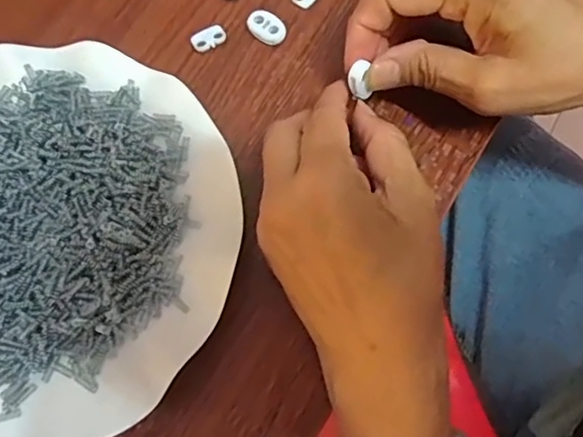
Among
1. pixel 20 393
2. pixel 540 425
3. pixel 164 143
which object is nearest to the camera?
pixel 20 393

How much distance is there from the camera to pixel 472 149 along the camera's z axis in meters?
0.30

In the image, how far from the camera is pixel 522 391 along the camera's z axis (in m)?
0.41

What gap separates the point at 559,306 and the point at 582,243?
4.7 centimetres

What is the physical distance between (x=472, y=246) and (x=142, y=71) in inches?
10.40

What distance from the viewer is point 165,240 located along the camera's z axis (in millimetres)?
276

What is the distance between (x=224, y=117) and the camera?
31.0 centimetres

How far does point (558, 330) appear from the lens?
1.323 ft

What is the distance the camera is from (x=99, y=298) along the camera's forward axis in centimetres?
26.6

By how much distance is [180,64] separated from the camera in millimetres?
316

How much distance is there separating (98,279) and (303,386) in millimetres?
105

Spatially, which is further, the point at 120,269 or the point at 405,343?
the point at 120,269

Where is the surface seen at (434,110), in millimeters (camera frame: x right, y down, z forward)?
(76, -57, 306)

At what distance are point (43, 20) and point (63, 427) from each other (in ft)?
0.70

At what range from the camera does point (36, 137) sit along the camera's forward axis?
28.5cm

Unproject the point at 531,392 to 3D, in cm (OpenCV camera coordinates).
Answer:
(16.6, 12.0, 40.3)

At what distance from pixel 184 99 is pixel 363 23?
9.3 cm

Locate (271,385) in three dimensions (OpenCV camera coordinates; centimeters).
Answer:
(-0.9, 7.6, 27.1)

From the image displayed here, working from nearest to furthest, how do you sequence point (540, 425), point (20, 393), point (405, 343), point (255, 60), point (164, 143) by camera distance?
1. point (405, 343)
2. point (20, 393)
3. point (164, 143)
4. point (255, 60)
5. point (540, 425)

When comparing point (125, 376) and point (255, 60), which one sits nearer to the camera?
point (125, 376)

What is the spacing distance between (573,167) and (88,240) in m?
0.34

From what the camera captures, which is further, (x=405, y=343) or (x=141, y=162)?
(x=141, y=162)

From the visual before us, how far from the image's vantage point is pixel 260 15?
31.9cm
